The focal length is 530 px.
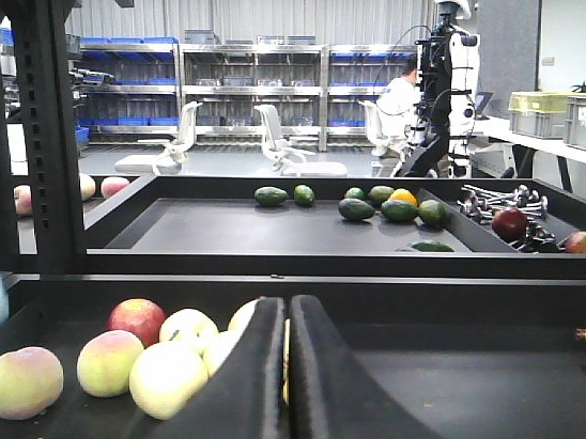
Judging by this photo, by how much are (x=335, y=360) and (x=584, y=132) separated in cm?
253.0

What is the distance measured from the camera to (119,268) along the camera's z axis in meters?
0.901

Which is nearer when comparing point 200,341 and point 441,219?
point 200,341

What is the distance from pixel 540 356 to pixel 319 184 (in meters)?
0.932

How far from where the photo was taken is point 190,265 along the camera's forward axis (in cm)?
90.1

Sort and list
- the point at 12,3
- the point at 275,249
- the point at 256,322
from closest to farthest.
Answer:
the point at 256,322
the point at 12,3
the point at 275,249

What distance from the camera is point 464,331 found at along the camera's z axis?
0.802 metres

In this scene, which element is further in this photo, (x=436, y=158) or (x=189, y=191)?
(x=436, y=158)

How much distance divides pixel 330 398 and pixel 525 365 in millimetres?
722

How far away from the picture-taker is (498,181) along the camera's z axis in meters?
1.585

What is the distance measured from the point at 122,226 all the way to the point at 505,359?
871 millimetres

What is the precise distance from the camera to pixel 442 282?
0.809 metres

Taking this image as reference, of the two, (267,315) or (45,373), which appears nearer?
(267,315)

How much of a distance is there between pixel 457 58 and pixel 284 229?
4.623ft

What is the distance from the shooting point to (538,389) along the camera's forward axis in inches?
25.86

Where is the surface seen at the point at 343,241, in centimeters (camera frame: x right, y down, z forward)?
(11.4, 5.1, 119.3)

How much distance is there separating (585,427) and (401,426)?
62.8 centimetres

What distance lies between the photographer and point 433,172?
241.5 cm

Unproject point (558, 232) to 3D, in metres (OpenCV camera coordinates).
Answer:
(0.638, 0.030, 1.293)

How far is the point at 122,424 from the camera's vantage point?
0.585 metres

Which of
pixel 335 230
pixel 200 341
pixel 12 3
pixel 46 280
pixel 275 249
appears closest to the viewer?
pixel 200 341

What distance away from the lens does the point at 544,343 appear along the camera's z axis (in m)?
0.772

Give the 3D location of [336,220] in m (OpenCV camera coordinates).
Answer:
(0.112, 0.003, 1.374)
